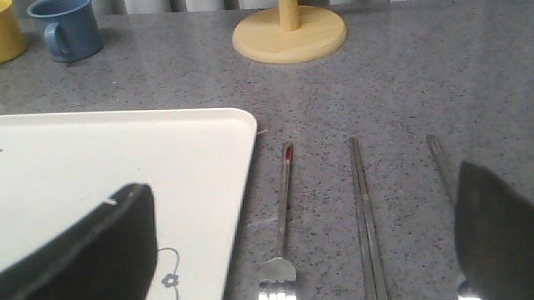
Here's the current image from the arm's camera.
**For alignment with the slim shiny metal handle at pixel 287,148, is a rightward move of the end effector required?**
Nope

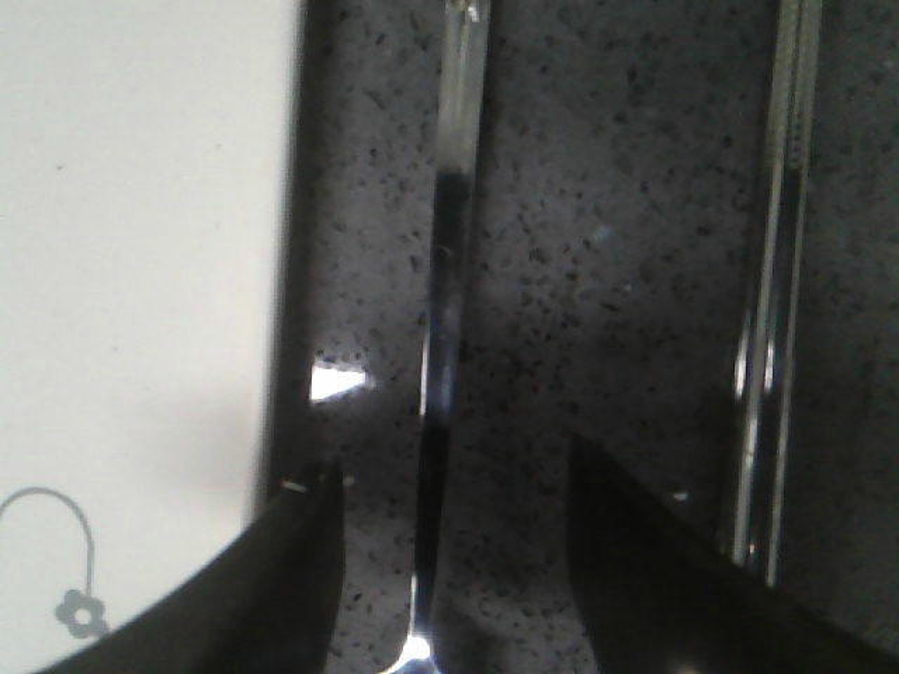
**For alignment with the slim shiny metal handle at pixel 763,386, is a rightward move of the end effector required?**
Yep

